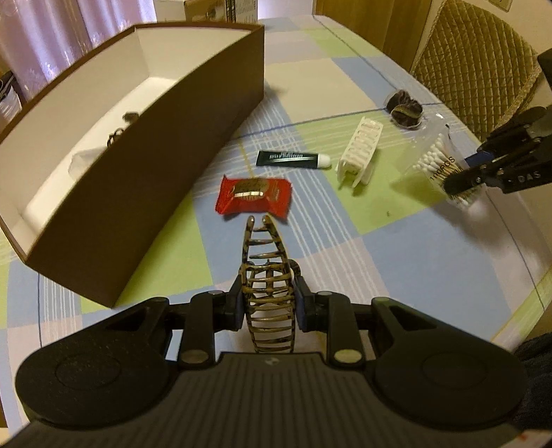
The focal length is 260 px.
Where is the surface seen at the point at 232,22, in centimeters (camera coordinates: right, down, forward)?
(-5.6, -26.0, 26.2)

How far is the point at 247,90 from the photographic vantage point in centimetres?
29.7

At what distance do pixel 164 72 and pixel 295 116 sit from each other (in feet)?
0.837

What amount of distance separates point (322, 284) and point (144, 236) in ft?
0.555

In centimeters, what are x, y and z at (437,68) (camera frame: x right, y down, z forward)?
(57.7, -54.6, 67.2)

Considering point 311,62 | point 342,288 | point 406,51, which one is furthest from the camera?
point 406,51

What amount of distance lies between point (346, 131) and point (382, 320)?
0.977 ft

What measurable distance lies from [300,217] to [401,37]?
92.8 centimetres

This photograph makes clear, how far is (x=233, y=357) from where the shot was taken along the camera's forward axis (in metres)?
0.062

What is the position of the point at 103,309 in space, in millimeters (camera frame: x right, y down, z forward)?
(-167, 85, 203)

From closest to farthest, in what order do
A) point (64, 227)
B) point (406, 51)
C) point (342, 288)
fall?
point (64, 227), point (342, 288), point (406, 51)

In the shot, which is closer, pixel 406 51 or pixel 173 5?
pixel 173 5

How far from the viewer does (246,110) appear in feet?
1.053

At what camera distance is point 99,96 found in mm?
310

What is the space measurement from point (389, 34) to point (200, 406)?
3.440 feet

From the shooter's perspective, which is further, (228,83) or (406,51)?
(406,51)

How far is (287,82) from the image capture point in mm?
378

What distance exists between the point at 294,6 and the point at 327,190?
2.457 ft

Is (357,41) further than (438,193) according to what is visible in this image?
Yes

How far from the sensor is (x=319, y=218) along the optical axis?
0.259 meters

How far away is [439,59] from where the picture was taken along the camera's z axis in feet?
2.119

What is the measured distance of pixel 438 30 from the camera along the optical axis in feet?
1.906

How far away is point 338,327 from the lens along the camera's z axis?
0.075m
